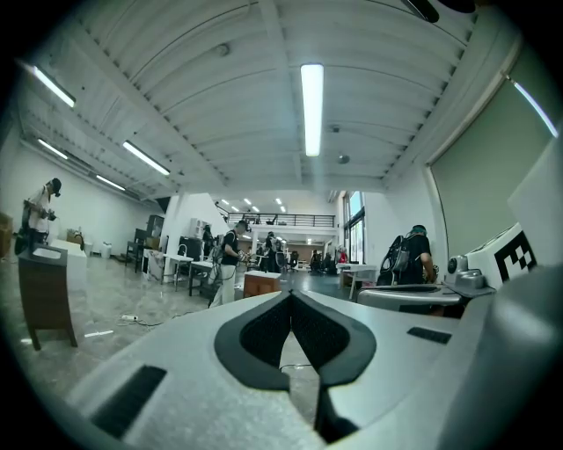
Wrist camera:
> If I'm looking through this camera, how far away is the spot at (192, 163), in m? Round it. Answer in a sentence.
The spot at (192, 163) has a depth from the camera of 2.43 meters.
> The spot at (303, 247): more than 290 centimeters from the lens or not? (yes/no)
yes
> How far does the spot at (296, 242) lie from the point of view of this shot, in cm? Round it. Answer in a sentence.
In this image, the depth of the spot at (296, 242) is roughly 623 centimeters.
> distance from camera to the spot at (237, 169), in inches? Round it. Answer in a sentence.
The z-distance from the camera to the spot at (237, 169) is 106 inches.
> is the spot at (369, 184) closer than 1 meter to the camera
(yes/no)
no
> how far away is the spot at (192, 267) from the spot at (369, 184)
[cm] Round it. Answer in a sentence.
The distance of the spot at (369, 184) from the spot at (192, 267) is about 438 centimeters.
